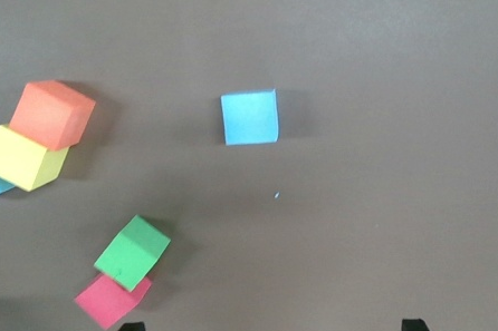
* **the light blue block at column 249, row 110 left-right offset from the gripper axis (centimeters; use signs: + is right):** -4.8
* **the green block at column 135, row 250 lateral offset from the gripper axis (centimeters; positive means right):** -19.8
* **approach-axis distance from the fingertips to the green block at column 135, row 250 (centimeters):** 37.7
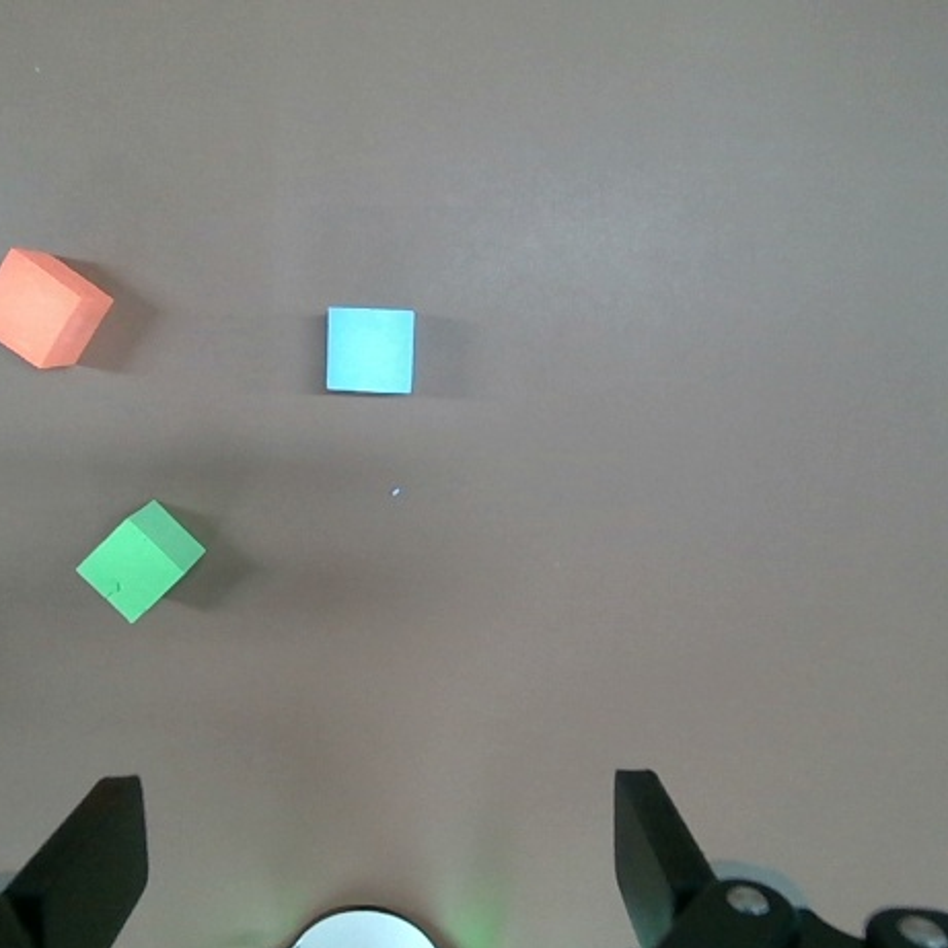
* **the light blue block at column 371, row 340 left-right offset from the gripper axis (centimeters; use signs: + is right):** -2.9
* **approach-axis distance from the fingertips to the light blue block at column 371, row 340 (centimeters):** 42.0
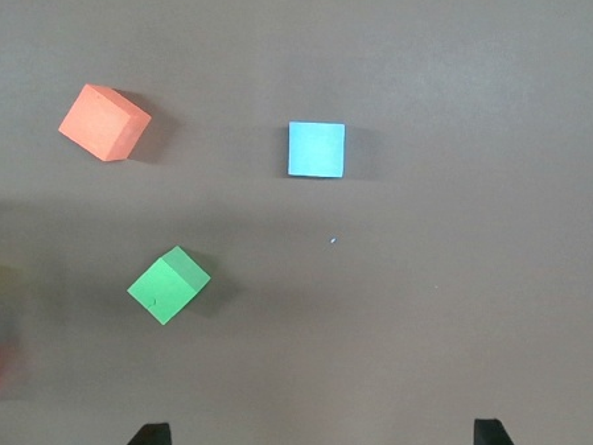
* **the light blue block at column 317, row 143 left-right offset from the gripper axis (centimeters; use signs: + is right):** -2.9
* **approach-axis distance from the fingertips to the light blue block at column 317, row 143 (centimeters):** 42.0
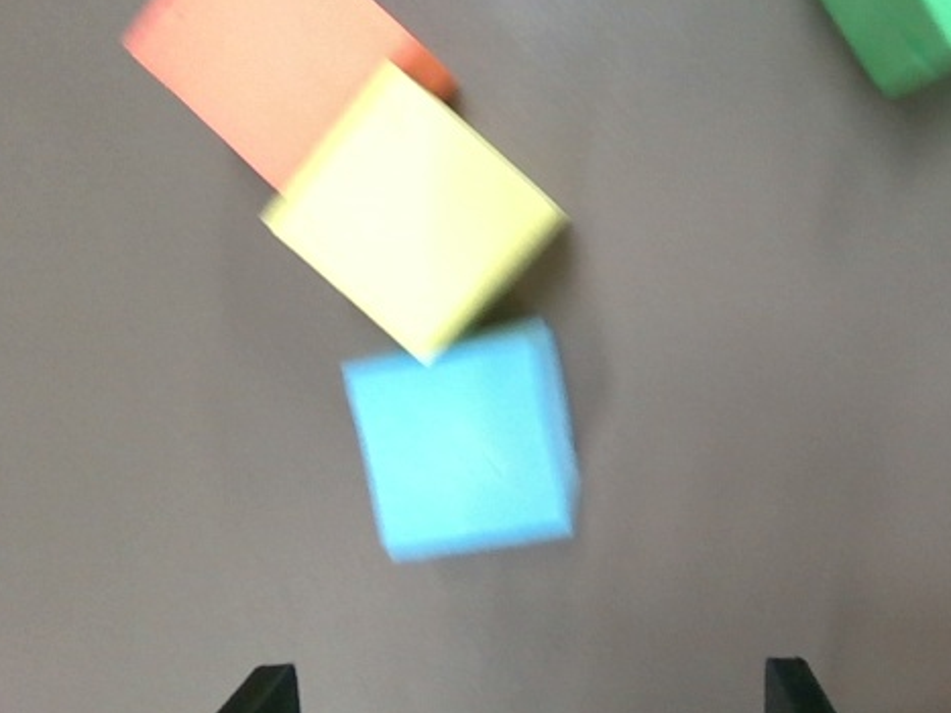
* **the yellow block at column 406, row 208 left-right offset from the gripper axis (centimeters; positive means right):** -4.0
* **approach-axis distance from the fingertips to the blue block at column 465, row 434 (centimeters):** 8.2
